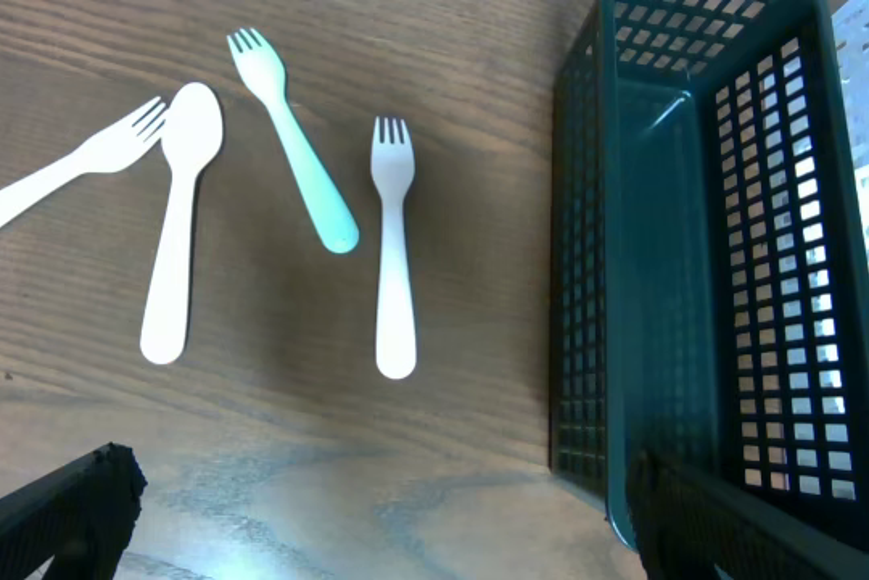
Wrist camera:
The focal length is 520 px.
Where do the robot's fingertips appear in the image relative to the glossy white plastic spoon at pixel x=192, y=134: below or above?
below
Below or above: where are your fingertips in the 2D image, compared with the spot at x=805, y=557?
above
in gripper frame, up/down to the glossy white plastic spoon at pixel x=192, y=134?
up: 2.0 centimetres
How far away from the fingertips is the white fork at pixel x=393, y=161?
24.6 centimetres
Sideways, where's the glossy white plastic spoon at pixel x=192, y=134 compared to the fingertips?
left: 10.8 centimetres
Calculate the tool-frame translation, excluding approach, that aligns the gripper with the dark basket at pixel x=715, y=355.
right: 20.3 centimetres, down: 9.9 centimetres
